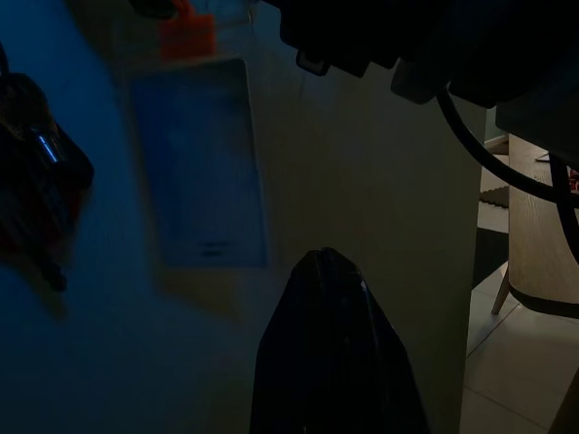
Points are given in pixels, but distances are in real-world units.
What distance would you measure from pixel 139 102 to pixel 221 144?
0.141 feet

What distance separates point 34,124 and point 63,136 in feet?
0.045

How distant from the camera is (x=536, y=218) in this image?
513 millimetres

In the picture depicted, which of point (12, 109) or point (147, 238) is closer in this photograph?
point (12, 109)

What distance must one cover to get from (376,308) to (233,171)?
0.130 metres

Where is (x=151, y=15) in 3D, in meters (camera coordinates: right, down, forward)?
(-0.055, -0.081, 0.156)

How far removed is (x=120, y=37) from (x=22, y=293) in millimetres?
105

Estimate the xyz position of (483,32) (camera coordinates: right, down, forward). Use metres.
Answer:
(0.045, -0.042, 0.088)

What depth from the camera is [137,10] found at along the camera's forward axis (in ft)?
0.502

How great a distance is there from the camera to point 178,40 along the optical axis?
6.72 inches

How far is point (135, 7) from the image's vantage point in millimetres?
152

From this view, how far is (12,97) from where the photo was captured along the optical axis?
0.119 meters

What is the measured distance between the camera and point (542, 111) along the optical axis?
10.1cm

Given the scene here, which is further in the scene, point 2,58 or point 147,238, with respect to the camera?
point 147,238

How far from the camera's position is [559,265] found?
16.40 inches

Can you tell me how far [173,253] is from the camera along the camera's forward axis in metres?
0.185

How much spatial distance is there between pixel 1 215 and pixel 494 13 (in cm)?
14.8

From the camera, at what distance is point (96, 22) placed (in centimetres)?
14.7

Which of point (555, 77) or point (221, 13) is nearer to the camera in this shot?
point (555, 77)

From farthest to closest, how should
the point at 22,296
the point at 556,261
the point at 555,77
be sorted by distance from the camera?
the point at 556,261, the point at 22,296, the point at 555,77

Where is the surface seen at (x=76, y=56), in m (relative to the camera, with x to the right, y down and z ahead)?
(-0.079, -0.060, 0.144)

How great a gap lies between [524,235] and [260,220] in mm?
407

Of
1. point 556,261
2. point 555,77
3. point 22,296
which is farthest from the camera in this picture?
point 556,261
